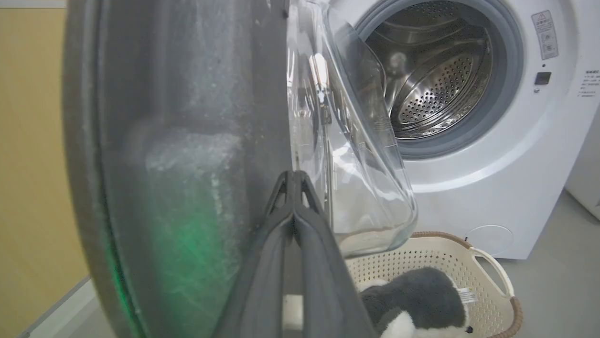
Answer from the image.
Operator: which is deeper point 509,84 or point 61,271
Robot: point 61,271
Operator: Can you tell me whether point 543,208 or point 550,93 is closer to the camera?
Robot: point 550,93
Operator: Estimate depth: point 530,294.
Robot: 525 mm
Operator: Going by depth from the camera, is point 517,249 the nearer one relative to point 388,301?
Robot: nope
